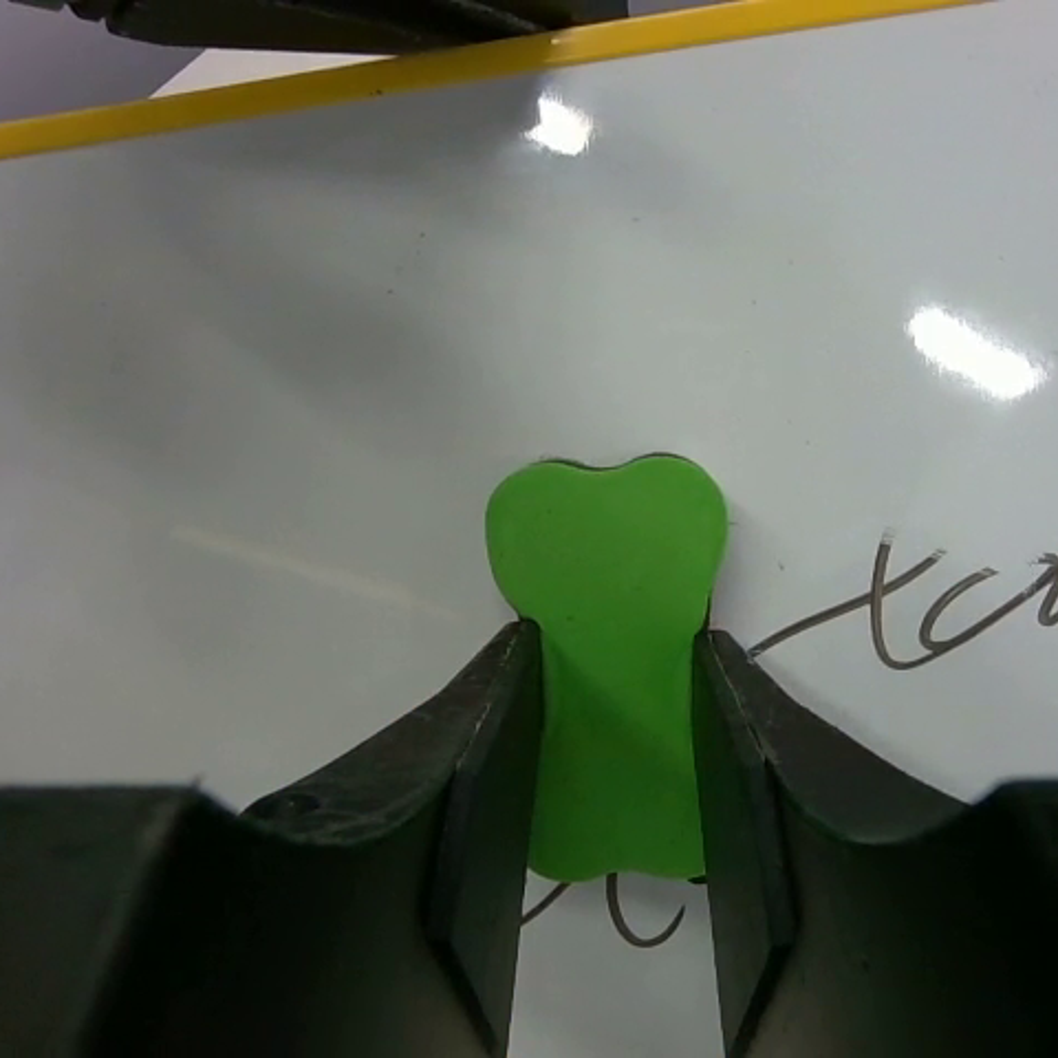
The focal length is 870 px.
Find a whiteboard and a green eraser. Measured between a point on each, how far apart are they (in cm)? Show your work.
Whiteboard: pixel (959, 281), depth ≈ 15.6 cm
Green eraser: pixel (607, 556), depth ≈ 14.2 cm
Difference across the image ≈ 8.0 cm
Depth difference = 15.6 - 14.2 = 1.4 cm
Distance = √(difference across the image² + depth difference²) = √(8.0² + 1.4²) = 8.1 cm
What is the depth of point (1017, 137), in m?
0.153
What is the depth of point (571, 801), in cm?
14.1
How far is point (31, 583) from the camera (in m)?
0.152
